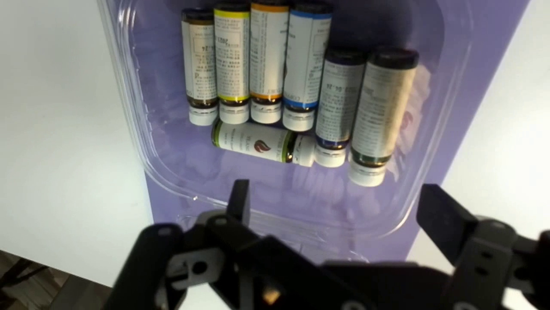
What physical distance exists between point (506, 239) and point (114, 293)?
124mm

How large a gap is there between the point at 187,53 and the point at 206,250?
0.481ft

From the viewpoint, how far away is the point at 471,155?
20.7 cm

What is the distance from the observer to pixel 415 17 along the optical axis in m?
0.178

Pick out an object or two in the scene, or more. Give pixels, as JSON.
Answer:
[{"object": "clear container", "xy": [181, 163]}]

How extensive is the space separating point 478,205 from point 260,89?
0.570ft

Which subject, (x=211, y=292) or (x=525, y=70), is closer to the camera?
(x=525, y=70)

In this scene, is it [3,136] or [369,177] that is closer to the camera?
[369,177]

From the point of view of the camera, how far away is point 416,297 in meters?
0.084

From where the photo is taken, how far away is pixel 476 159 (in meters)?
0.208

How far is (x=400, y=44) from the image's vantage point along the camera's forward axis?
187 millimetres

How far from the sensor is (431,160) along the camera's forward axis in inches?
8.53

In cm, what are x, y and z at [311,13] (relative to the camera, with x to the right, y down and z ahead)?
(1.9, -8.0, 17.7)

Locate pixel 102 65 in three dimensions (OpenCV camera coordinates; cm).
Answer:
(-14.7, -7.7, 26.6)

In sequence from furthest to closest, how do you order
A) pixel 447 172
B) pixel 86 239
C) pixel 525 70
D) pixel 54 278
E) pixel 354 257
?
pixel 54 278, pixel 86 239, pixel 354 257, pixel 447 172, pixel 525 70

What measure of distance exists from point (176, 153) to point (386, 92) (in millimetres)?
193

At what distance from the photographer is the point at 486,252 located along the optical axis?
0.093 metres

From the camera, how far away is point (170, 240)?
0.338 feet
